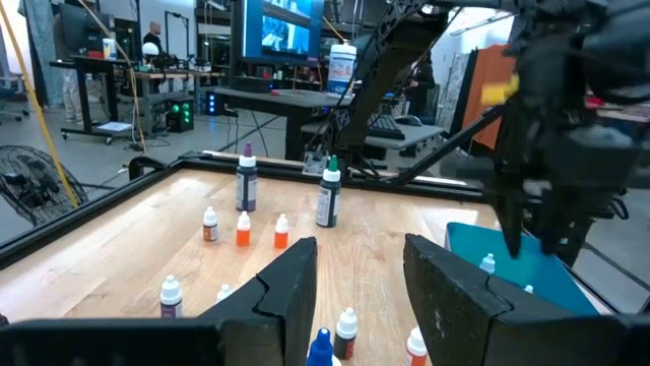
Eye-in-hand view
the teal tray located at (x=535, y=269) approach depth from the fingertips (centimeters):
28.8
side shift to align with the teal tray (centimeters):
right 27.6
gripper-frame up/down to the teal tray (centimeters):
down 20.6
